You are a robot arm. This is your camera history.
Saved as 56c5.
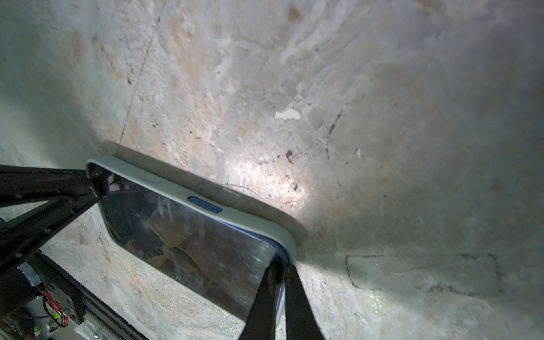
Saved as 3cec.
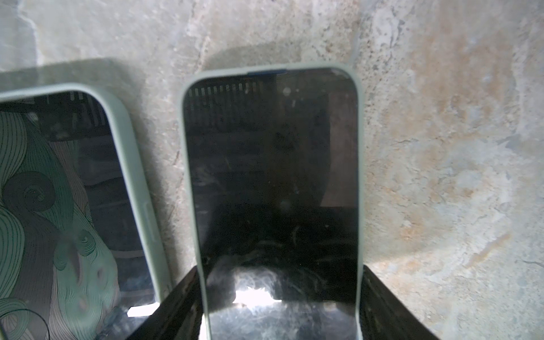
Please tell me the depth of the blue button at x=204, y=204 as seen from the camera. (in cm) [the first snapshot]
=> 10.2
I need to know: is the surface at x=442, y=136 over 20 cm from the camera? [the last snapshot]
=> No
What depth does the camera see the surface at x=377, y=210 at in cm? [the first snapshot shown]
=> 7.9
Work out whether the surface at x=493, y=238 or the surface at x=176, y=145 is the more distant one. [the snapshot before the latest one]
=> surface at x=176, y=145
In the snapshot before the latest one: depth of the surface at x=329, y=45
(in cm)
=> 6.7
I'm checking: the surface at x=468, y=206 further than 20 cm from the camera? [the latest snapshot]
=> No
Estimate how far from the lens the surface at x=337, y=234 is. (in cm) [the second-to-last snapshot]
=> 8.9
